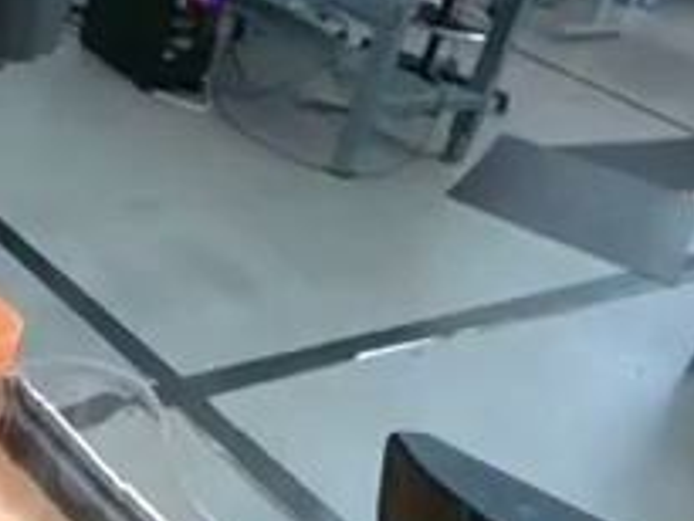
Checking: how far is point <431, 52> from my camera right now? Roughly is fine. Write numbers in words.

three hundred seventy-two centimetres

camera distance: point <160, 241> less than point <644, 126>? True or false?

true

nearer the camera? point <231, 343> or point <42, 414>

point <42, 414>

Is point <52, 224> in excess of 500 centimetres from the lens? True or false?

false

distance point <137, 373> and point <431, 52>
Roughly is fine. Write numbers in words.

one hundred ninety-six centimetres

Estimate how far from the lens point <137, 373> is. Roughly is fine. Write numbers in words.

two hundred ten centimetres

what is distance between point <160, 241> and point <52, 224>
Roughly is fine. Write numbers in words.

twenty-seven centimetres

